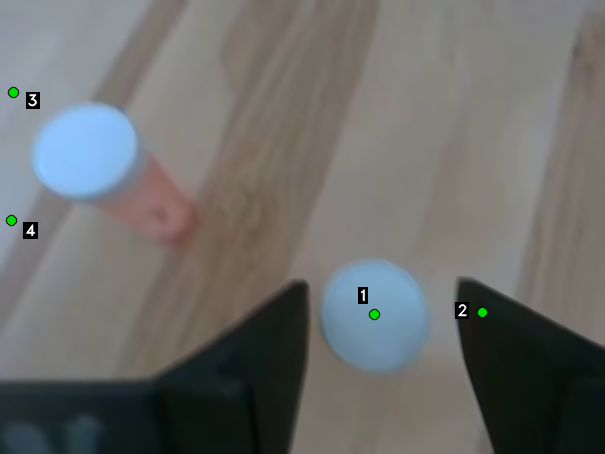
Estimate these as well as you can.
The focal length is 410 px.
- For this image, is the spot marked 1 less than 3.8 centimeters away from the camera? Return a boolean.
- false
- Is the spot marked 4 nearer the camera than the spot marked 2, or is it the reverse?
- the spot marked 2
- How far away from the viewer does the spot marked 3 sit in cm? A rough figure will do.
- 18 centimeters
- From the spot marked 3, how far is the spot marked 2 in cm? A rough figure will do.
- 20 centimeters
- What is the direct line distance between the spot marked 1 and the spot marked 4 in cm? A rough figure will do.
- 15 centimeters
